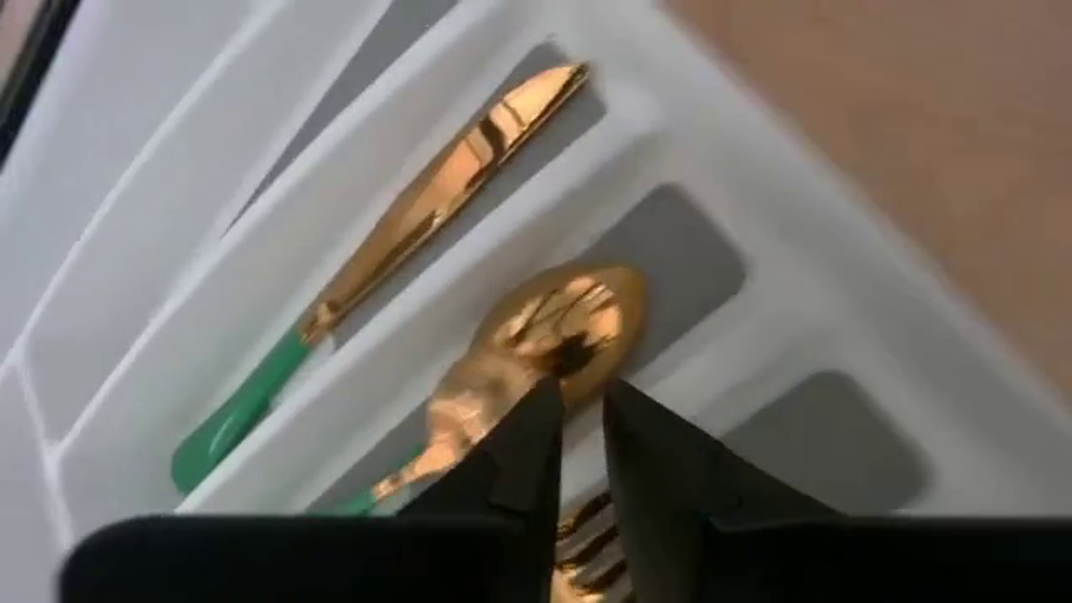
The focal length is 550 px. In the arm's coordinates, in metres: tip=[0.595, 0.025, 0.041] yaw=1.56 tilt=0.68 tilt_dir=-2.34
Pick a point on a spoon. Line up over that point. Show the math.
Spoon: pixel (561, 319)
Going straight down, the gripper lands at: (643, 393)
Offset right in the image ≈ -0.016 m
Offset up in the image ≈ 0.019 m
Image right, in the arm's axes = (cos(yaw), sin(yaw)) = (cos(1.56), sin(1.56)) = (0.011, 1.000)
Image up, in the arm's axes = (-sin(yaw), cos(yaw)) = (-1.000, 0.011)
Move = offset right · image right + offset up · image up = -0.016 · (0.011, 1.000) + 0.019 · (-1.000, 0.011) = (-0.019, -0.016) m
Goal = tip + move = (0.595, 0.025) + (-0.019, -0.016) = (0.576, 0.009) m
Distance to move = √((-0.019)² + (-0.016)²) = 0.025 m
Already lined up (within 0.02 m)? 0.025 ≥ 0.02, so no
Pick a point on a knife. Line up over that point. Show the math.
Knife: pixel (434, 185)
Going straight down, the gripper lands at: (643, 393)
Offset right in the image ≈ -0.062 m
Offset up in the image ≈ 0.062 m
Image right, in the arm's axes = (cos(yaw), sin(yaw)) = (cos(1.56), sin(1.56)) = (0.011, 1.000)
Image up, in the arm's axes = (-sin(yaw), cos(yaw)) = (-1.000, 0.011)
Move = offset right · image right + offset up · image up = -0.062 · (0.011, 1.000) + 0.062 · (-1.000, 0.011) = (-0.063, -0.061) m
Goal = tip + move = (0.595, 0.025) + (-0.063, -0.061) = (0.532, -0.036) m
Distance to move = √((-0.063)² + (-0.061)²) = 0.088 m
Already lined up (within 0.02 m)? 0.088 ≥ 0.02, so no
